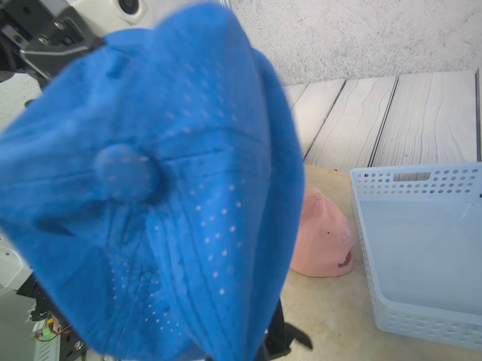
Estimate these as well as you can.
Which side of the pink cap near [326, 241], left or right from the camera's view, can a gripper come in from sideways with no risk of bumping the blue cap near [139, 182]? Answer: right
Would the left-right distance between the blue cap near [139, 182] and the pink cap near [326, 241] start shrinking if the blue cap near [139, 182] rolled toward the left of the picture? Answer: no
Suppose a depth sensor's output is colored so far things are bright and near things are dark. Which of the pink cap near [326, 241] or the blue cap near [139, 182] shows up brighter? Answer: the pink cap
If a depth cutoff kept only the closer of the blue cap near [139, 182] and the pink cap near [326, 241], would the blue cap near [139, 182] be kept? Answer: yes
